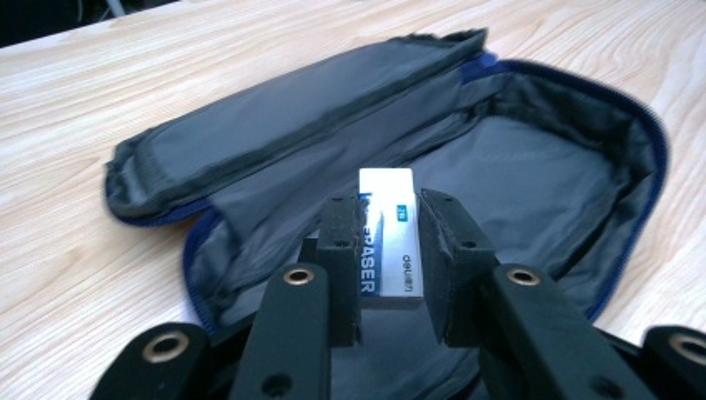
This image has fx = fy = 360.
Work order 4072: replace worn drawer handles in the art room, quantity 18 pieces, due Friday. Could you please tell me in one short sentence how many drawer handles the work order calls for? The work order calls for 18 pieces.
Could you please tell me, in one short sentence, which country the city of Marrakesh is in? Marrakesh is in Morocco.
Determine whether the tabletop at column 67, row 275 is positioned farther from the camera than the point at column 666, row 194. Answer yes or no. no
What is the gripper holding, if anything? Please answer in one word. Eraser
I need to know which of the point at column 277, row 297 and the pencil case at column 533, row 167 is farther from the camera. Looking at the point at column 277, row 297 and the pencil case at column 533, row 167, the one further back is the pencil case at column 533, row 167.
What distance is the white eraser at column 387, row 242 from the camera at? Relative to the camera, the white eraser at column 387, row 242 sits at a depth of 0.097m.
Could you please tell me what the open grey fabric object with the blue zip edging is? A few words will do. An open zip-up pouch
Between the pencil case at column 533, row 167 and the tabletop at column 67, row 275, what's the distance? A straight line from the pencil case at column 533, row 167 to the tabletop at column 67, row 275 would be 0.238m long.
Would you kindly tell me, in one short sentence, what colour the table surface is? The table surface is a light wood colour.
